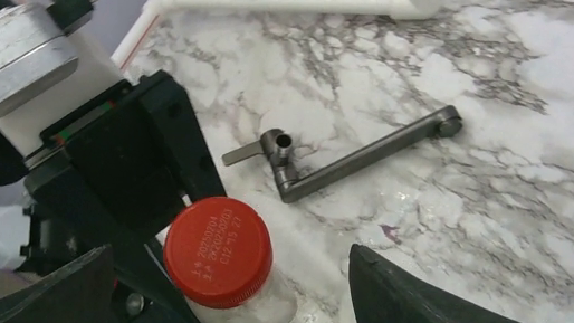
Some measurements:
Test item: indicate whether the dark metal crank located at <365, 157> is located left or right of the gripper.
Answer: Right.
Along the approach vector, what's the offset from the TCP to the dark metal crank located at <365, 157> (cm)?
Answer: 23.3 centimeters.
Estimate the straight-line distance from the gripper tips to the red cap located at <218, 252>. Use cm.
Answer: 0.6 centimeters.
